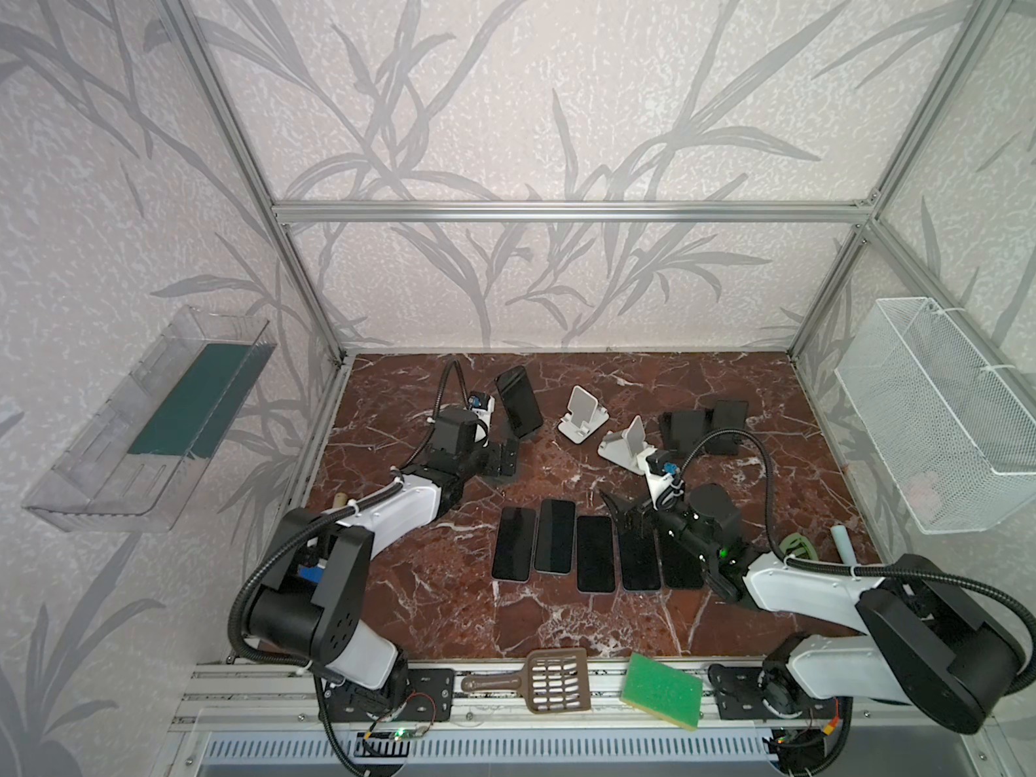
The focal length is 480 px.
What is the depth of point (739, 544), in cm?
70.2
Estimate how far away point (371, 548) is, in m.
0.49
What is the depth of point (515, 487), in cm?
100.4
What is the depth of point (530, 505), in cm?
97.6
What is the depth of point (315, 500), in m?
0.98
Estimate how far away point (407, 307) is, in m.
1.19
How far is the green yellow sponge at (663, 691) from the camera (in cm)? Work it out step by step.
Real size ≈ 12.2 cm
Edges: (624, 678), (702, 704)
Size in the image = sqrt((702 - 624)^2 + (704 - 678)^2) = 82 px
Distance from the camera = focal length * real size / size in the image = 480 * 12.2 / 82 = 71.4 cm
